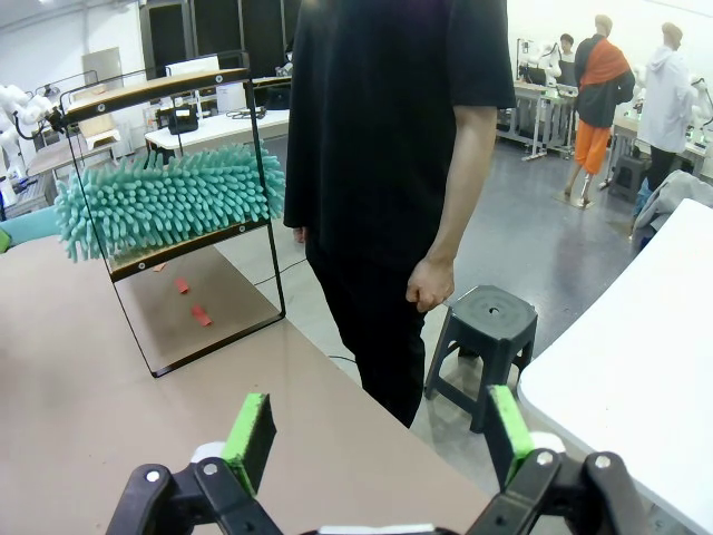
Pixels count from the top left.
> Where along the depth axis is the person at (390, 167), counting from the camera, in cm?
63.4 cm
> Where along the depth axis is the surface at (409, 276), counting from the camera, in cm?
75.3 cm
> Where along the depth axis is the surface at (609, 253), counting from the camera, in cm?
240.7 cm
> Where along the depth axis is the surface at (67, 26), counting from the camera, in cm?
340.1 cm
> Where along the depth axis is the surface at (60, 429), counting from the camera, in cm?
38.9 cm
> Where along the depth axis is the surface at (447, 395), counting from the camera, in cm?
143.0 cm
